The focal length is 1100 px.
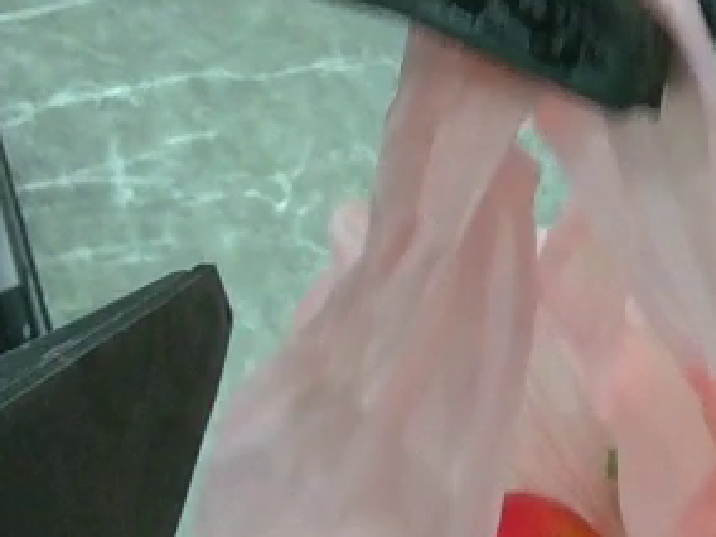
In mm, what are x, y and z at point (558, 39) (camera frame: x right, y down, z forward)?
(20, -22, 105)

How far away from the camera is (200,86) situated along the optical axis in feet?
2.019

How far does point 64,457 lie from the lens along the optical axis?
0.377 feet

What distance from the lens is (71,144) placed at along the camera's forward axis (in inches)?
24.17

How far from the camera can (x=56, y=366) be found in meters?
0.116

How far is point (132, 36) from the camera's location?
651mm

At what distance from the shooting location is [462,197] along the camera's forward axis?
0.135 metres

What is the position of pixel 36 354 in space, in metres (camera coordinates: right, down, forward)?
(-0.032, 0.008, 0.121)

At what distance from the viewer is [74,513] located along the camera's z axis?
4.64 inches

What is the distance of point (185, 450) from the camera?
0.146m

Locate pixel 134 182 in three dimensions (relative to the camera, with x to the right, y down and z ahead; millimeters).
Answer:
(-110, -45, 589)

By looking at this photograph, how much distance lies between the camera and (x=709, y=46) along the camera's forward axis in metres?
0.103
